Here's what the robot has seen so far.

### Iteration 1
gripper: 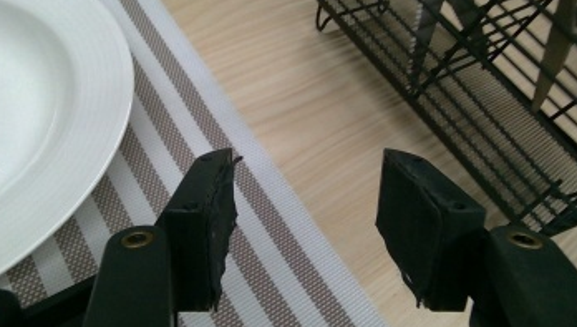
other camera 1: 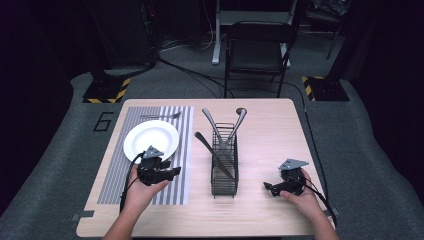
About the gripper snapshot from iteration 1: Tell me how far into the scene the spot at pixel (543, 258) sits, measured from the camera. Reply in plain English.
Estimated at 65 millimetres.

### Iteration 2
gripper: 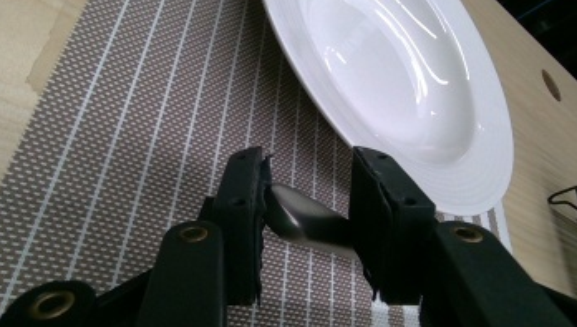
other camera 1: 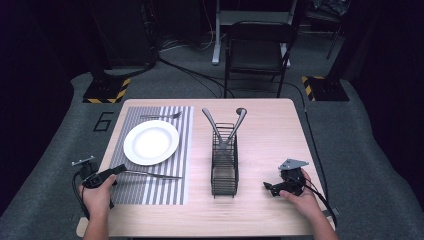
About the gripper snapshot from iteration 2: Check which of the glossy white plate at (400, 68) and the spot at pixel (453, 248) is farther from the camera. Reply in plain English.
That's the glossy white plate at (400, 68).
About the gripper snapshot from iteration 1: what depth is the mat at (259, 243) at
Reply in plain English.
Looks like 189 millimetres.
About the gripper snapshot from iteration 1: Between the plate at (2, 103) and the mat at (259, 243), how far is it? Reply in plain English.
About 159 millimetres.
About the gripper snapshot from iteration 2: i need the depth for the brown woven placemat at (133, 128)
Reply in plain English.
The brown woven placemat at (133, 128) sits about 130 millimetres away.
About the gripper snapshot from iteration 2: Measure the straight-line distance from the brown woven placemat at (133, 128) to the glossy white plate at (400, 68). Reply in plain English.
That's roughly 188 millimetres.
